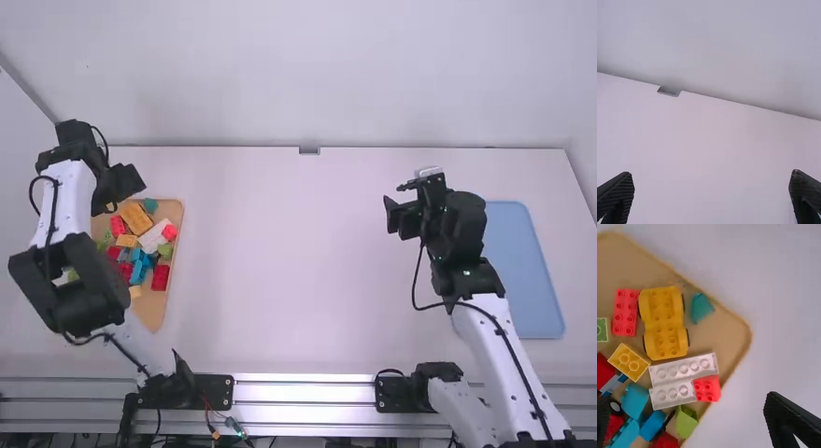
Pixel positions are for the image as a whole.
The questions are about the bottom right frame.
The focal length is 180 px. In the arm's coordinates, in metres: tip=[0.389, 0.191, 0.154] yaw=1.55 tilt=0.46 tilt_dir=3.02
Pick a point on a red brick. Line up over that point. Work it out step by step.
Red brick: pixel (625, 312)
Where the gripper would land: (681, 362)
Gap right in the picture ≈ -0.079 m
Gap up in the picture ≈ 0.072 m
Picture right, in the arm's axes = (cos(yaw), sin(yaw)) = (cos(1.55), sin(1.55)) = (0.021, 1.000)
Picture up, in the arm's axes = (-sin(yaw), cos(yaw)) = (-1.000, 0.021)
Move = gap right × picture right + gap up × picture up = -0.079 × (0.021, 1.000) + 0.072 × (-1.000, 0.021) = (-0.074, -0.077) m
New position = tip + move = (0.389, 0.191) + (-0.074, -0.077) = (0.315, 0.114) m
Length of the move = √((-0.074)² + (-0.077)²) = 0.107 m
Lined up already (within 0.02 m)? 0.107 ≥ 0.02, so no
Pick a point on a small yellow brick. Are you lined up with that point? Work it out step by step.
Small yellow brick: pixel (629, 362)
Where the gripper would land: (681, 362)
Gap right in the picture ≈ -0.071 m
Gap up in the picture ≈ 0.002 m
Picture right, in the arm's axes = (cos(yaw), sin(yaw)) = (cos(1.55), sin(1.55)) = (0.021, 1.000)
Picture up, in the arm's axes = (-sin(yaw), cos(yaw)) = (-1.000, 0.021)
Move = gap right × picture right + gap up × picture up = -0.071 × (0.021, 1.000) + 0.002 × (-1.000, 0.021) = (-0.003, -0.071) m
New position = tip + move = (0.389, 0.191) + (-0.003, -0.071) = (0.386, 0.120) m
Length of the move = √((-0.003)² + (-0.071)²) = 0.071 m
Lined up (within 0.02 m)? 0.071 ≥ 0.02, so no
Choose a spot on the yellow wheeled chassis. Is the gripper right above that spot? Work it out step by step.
Yellow wheeled chassis: pixel (664, 323)
Where the gripper would land: (681, 362)
Gap right in the picture ≈ -0.024 m
Gap up in the picture ≈ 0.056 m
Picture right, in the arm's axes = (cos(yaw), sin(yaw)) = (cos(1.55), sin(1.55)) = (0.021, 1.000)
Picture up, in the arm's axes = (-sin(yaw), cos(yaw)) = (-1.000, 0.021)
Move = gap right × picture right + gap up × picture up = -0.024 × (0.021, 1.000) + 0.056 × (-1.000, 0.021) = (-0.057, -0.023) m
New position = tip + move = (0.389, 0.191) + (-0.057, -0.023) = (0.332, 0.168) m
Length of the move = √((-0.057)² + (-0.023)²) = 0.061 m
Lined up (within 0.02 m)? 0.061 ≥ 0.02, so no
